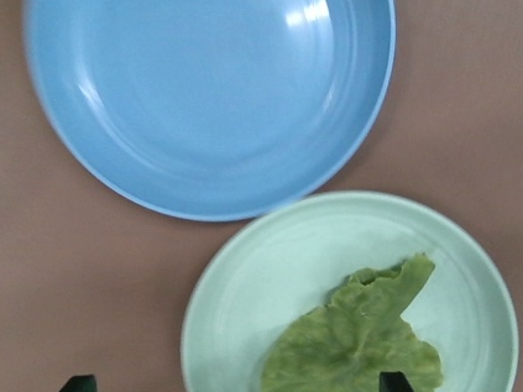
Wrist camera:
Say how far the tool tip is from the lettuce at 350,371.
12.1 cm.

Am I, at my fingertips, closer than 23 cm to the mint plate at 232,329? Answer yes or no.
Yes.

